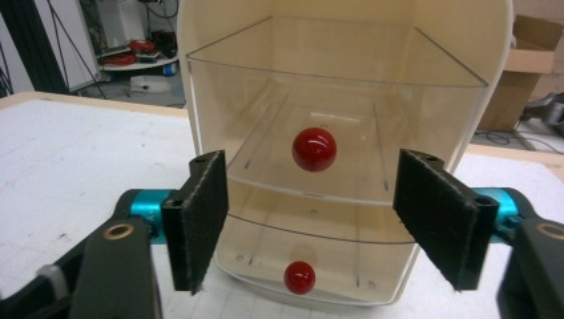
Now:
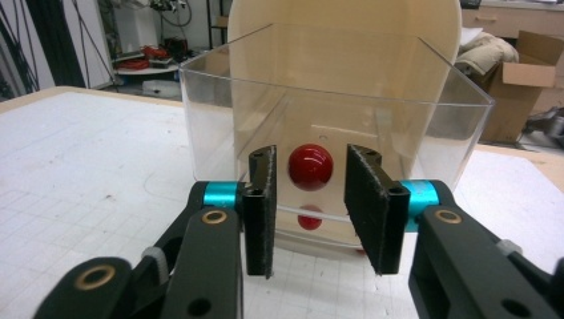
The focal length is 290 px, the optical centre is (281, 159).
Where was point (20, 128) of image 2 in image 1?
out of view
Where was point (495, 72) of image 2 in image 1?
hidden
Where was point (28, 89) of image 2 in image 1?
[2, 92]
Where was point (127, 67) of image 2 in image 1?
[113, 62]
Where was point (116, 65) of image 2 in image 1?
[101, 61]
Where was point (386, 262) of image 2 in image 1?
on the gripper
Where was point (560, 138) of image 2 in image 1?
[558, 125]
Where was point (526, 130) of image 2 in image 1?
[523, 118]
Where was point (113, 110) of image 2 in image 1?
[81, 121]
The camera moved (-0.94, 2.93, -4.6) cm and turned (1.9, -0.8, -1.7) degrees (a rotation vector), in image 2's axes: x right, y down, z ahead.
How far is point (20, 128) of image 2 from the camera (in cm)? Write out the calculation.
Same point in image 1: out of view, so can't triangulate
Depth: about 40.7 cm
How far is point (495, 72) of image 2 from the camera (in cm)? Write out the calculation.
Same point in image 1: hidden, so can't triangulate
Depth: about 168.1 cm
